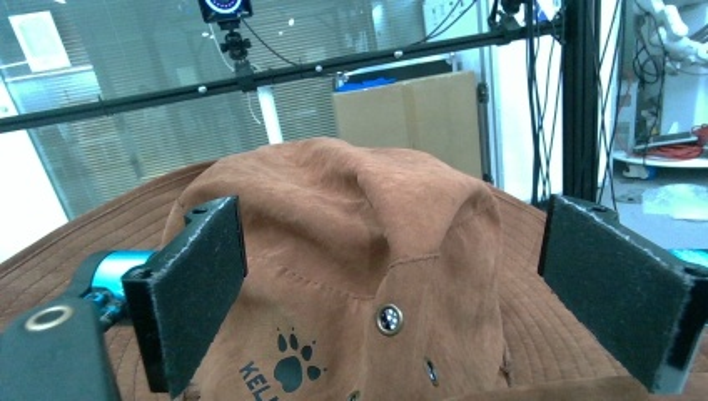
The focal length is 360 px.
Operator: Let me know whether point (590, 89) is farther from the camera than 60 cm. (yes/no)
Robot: Yes
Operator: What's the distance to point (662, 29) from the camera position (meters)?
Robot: 2.126
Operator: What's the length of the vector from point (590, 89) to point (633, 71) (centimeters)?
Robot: 163.9
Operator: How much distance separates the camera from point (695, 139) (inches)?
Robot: 91.8
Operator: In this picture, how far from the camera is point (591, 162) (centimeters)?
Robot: 133.0
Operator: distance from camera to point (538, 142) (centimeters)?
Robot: 127.8
